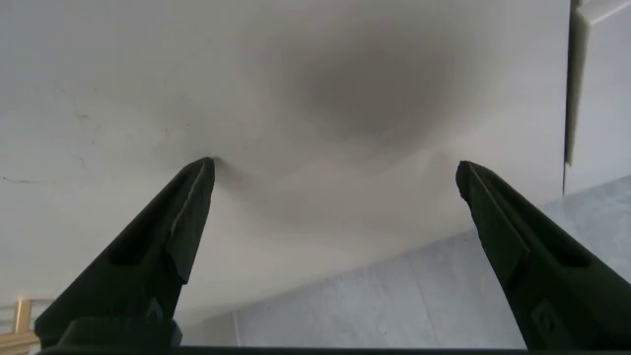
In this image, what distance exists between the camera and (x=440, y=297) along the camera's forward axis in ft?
1.80

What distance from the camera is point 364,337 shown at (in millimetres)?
622

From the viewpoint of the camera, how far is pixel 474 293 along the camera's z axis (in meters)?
0.52

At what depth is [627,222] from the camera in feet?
1.39

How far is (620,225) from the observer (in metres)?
0.43

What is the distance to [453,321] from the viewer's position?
0.53 metres

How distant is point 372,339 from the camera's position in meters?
0.61

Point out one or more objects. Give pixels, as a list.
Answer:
- pale door panel (325,89)

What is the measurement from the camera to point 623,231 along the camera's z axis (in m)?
0.42
